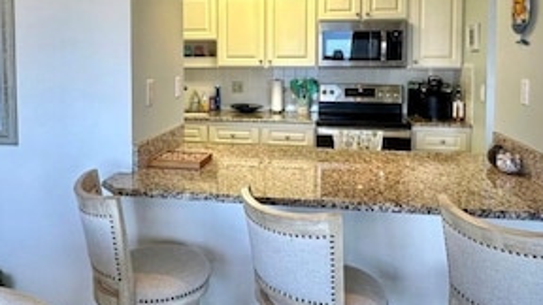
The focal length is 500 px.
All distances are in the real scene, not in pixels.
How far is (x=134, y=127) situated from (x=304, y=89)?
9.07 feet

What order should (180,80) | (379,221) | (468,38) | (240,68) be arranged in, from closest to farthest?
(379,221) < (180,80) < (468,38) < (240,68)

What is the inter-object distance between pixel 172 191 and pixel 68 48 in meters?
0.85

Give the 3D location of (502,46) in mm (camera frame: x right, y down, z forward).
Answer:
(1214, -579, 2725)

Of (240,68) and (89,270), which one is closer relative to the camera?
(89,270)

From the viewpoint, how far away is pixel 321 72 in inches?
189

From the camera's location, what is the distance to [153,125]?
2542 millimetres

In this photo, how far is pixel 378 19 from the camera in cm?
436

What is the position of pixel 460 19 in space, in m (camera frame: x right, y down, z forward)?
(1.58, -1.14, 4.28)

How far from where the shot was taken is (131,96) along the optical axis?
227cm

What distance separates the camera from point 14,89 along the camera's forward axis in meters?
2.32

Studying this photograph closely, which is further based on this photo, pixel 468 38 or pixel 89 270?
pixel 468 38

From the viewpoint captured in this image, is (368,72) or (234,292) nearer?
(234,292)

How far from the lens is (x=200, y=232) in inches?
92.4

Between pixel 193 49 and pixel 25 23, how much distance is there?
2.46 metres

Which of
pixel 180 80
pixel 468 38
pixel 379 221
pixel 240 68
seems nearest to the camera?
pixel 379 221

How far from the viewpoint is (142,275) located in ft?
6.31

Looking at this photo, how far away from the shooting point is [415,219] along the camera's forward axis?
7.19 feet

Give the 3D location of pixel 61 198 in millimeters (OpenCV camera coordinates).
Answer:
(-1016, 213, 2407)

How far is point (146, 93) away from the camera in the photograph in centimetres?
244

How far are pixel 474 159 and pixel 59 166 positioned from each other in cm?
209

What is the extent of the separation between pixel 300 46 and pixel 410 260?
8.88ft

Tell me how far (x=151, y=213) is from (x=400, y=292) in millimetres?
1131
